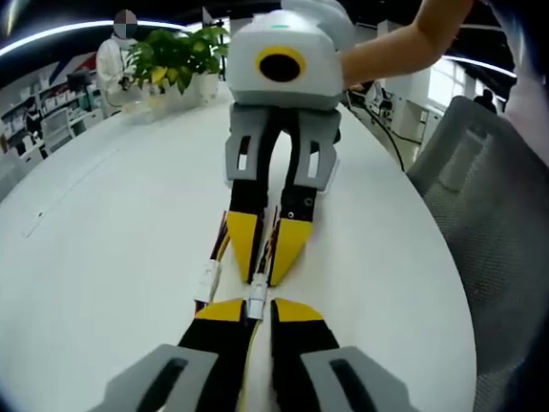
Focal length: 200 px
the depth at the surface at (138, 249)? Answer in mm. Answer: 148
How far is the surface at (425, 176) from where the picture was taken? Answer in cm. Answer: 24.4
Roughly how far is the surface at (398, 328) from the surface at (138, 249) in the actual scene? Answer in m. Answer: 0.218
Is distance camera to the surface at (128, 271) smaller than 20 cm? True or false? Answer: true
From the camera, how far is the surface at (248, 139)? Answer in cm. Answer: 13.9
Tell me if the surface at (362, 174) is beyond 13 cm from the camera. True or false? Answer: true
